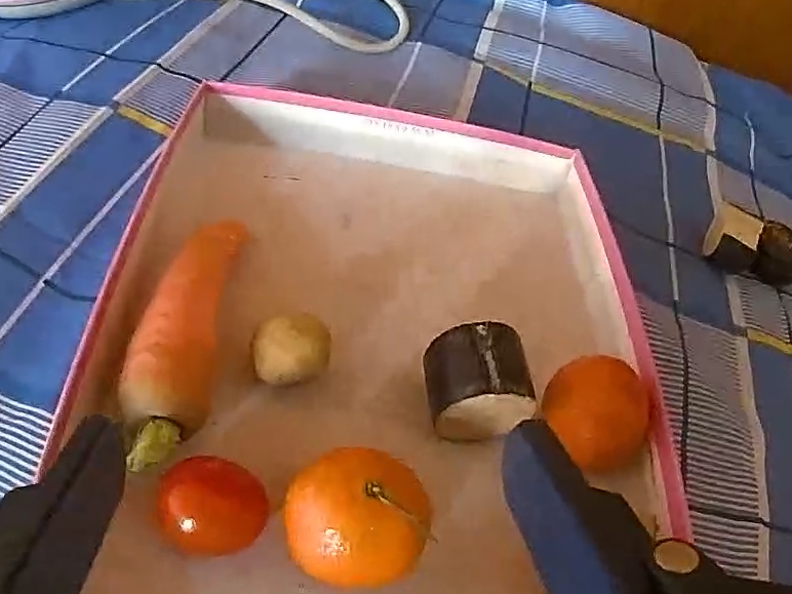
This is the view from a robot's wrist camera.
**Question:** Hauling the small potato at column 291, row 345 over to the carrot at column 165, row 382, which side of the small potato at column 291, row 345 is the leading side, left or right?
**Answer:** left

**Question:** With the camera turned upside down around its lens axis, which side of the small potato at column 291, row 345 would the carrot at column 165, row 382 be on, left or right?
**Answer:** right

